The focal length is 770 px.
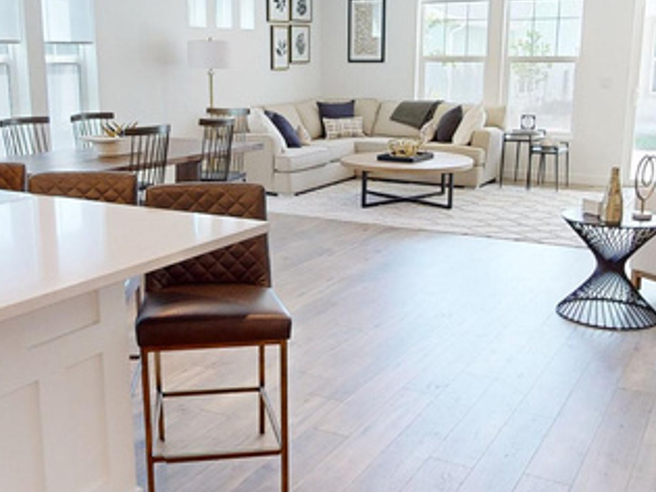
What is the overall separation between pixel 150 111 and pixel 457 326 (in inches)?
170

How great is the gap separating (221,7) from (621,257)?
5332mm

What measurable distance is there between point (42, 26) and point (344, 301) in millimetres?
3482

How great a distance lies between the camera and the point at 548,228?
631cm

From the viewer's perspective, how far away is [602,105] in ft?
26.9

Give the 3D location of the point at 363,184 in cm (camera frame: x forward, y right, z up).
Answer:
(742, 32, 61)

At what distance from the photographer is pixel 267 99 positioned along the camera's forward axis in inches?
347

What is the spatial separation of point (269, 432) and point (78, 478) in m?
0.88

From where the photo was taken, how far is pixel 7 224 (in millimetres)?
2061

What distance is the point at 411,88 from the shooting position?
9238 mm

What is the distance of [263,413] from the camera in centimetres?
289

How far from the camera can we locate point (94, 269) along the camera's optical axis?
5.23 ft

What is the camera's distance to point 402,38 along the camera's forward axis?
9.12 metres

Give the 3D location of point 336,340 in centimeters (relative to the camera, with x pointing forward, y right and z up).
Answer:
(377, 3, -46)

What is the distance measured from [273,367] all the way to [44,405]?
5.14 ft

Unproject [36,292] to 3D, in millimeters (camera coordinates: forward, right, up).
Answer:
(1444, -560, -87)

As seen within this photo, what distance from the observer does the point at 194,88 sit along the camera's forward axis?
768 centimetres
